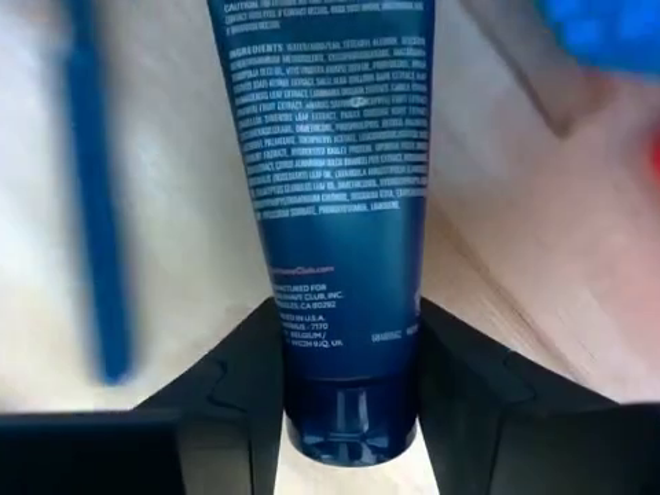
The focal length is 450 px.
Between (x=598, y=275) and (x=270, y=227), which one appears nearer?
(x=270, y=227)

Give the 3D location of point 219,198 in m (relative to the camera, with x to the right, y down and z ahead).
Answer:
(-0.028, -0.012, 0.113)

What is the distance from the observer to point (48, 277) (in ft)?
0.387

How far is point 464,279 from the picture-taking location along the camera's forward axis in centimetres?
11.7

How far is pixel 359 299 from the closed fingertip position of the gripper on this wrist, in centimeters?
3.2

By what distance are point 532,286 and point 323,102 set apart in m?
0.078

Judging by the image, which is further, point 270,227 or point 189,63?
point 189,63

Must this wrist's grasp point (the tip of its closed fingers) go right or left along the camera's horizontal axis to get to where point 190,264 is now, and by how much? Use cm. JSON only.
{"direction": "left", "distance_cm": 4.3}

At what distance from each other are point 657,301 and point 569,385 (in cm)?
7.2

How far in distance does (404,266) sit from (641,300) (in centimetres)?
7.7

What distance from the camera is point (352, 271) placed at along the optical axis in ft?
0.254

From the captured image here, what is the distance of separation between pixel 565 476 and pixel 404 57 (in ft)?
0.199

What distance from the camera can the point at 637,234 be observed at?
11.3 centimetres

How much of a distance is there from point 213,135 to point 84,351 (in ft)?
0.233

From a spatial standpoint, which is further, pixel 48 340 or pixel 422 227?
pixel 48 340

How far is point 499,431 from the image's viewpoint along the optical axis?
6.3 centimetres

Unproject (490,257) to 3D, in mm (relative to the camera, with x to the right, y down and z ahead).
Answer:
(41, 3, 116)

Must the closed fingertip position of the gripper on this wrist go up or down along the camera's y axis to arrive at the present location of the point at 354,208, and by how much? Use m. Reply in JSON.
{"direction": "up", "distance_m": 0.025}

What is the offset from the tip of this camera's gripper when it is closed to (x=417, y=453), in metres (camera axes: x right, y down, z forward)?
(0.019, 0.040, 0.018)

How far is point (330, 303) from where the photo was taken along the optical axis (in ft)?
0.258

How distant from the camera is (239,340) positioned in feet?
0.261

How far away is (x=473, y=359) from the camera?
73 millimetres

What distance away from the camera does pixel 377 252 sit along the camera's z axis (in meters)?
0.077

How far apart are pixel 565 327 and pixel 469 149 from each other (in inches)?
2.13

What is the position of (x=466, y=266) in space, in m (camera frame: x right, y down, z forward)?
(0.035, 0.005, 0.116)
